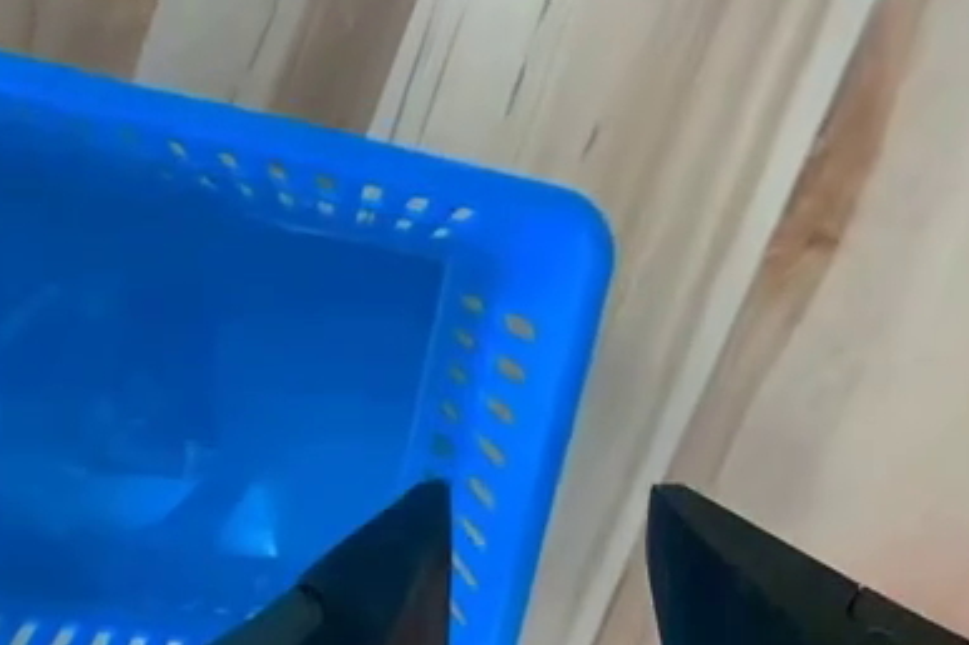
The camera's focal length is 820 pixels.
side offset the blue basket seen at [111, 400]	0.088 m left
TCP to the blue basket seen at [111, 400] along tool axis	0.059 m
